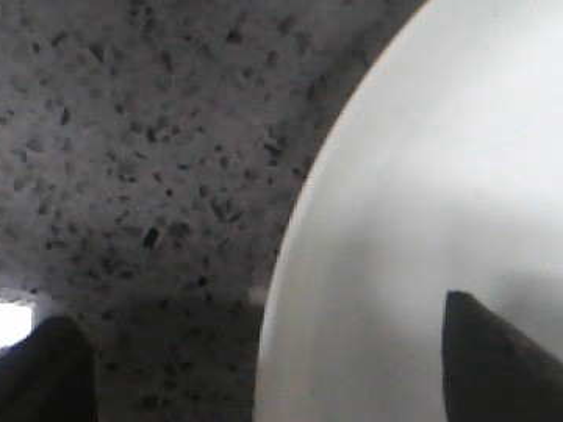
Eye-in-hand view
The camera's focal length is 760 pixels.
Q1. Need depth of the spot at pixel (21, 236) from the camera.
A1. 13.1 centimeters

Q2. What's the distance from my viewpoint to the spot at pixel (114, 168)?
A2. 13.2 centimeters

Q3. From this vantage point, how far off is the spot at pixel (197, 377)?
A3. 13.4 centimeters

